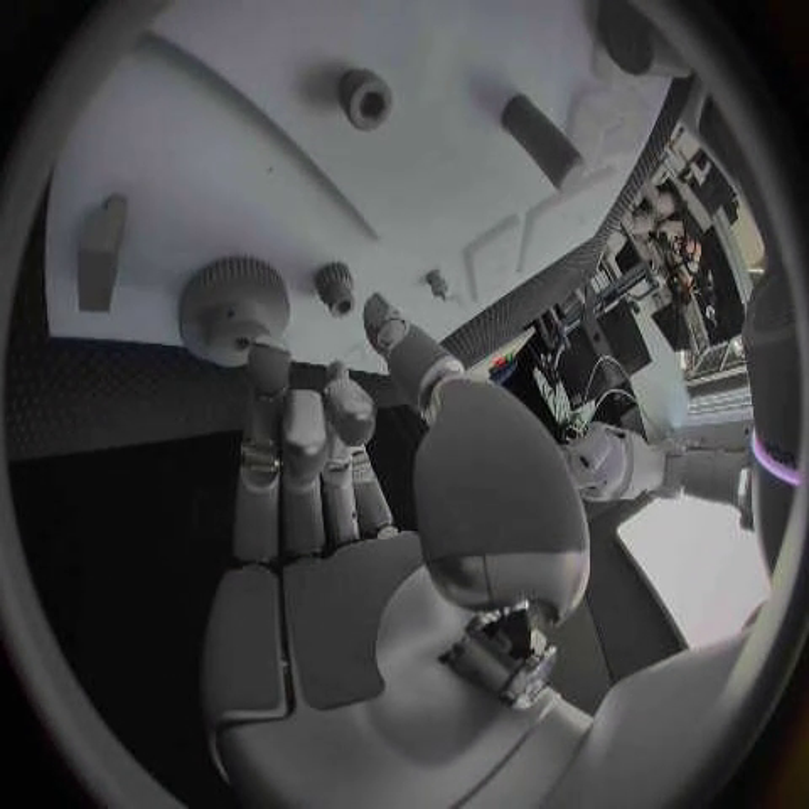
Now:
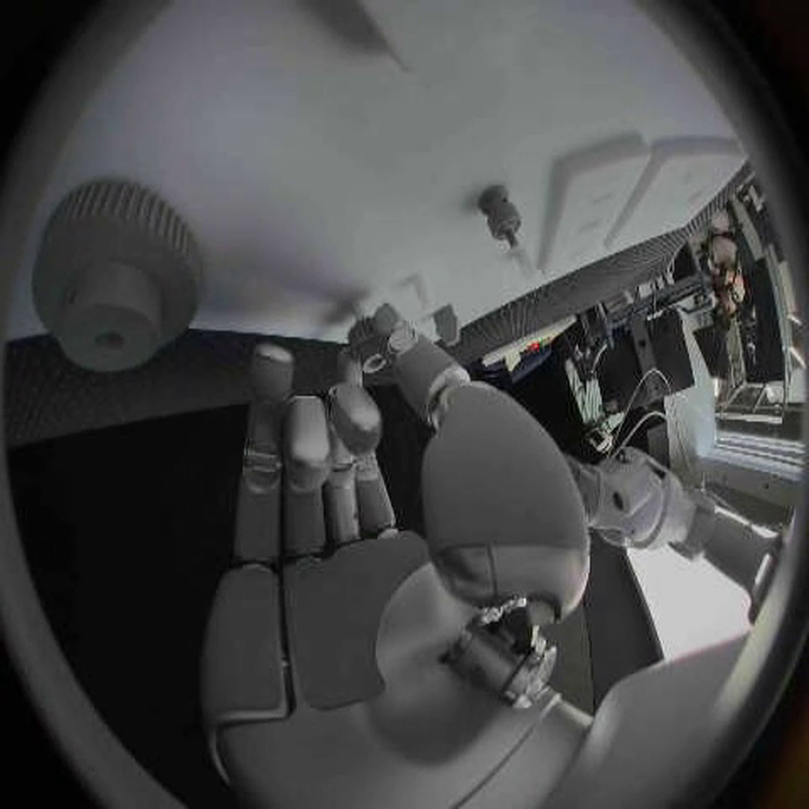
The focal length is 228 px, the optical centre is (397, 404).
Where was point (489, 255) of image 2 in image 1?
[437, 301]
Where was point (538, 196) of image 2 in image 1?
[459, 266]
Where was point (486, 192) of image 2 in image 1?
[428, 274]
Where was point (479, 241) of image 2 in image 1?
[429, 296]
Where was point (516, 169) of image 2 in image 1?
[443, 259]
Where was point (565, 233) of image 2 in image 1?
[483, 278]
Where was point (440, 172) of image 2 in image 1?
[404, 272]
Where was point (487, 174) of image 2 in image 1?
[428, 266]
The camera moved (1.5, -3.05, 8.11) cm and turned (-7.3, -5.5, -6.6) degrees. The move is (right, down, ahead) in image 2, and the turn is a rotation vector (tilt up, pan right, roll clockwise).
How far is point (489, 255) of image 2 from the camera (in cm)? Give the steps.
Same point in image 1: (437, 301)
Lens distortion: too large to triangulate
Depth ~ 12.3 cm
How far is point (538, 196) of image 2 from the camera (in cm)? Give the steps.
Same point in image 1: (459, 266)
Lens distortion: too large to triangulate
Depth ~ 7.9 cm
